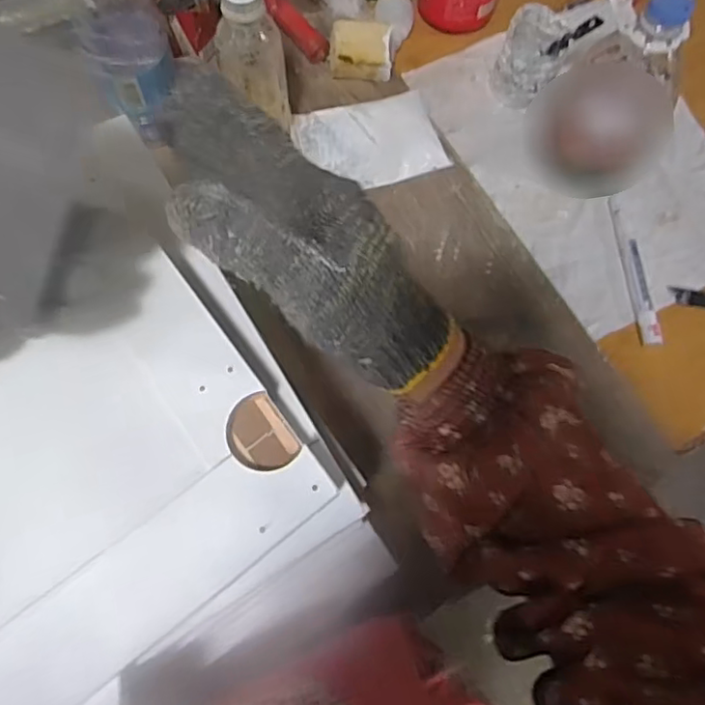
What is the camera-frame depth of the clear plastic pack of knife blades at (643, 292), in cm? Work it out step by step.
Edges: (628, 239), (655, 346)
Physical size across the view: about 9.4 cm
Apparent size = sqrt((655 - 628)^2 + (346 - 239)^2) = 110 px
Focal length: about 610 px
Depth = focal length * physical size / apparent size = 610 * 9.4 / 110 = 52.1 cm
